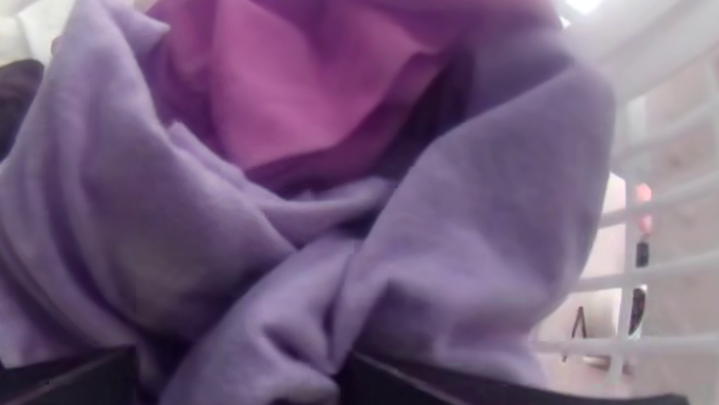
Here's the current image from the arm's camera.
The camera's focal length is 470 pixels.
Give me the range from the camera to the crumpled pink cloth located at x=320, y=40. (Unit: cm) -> About 12.9 cm
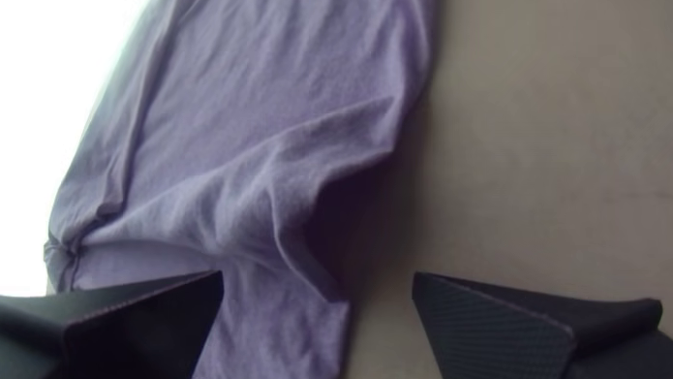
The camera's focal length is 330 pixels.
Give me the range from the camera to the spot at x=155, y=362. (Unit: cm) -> About 6.3 cm
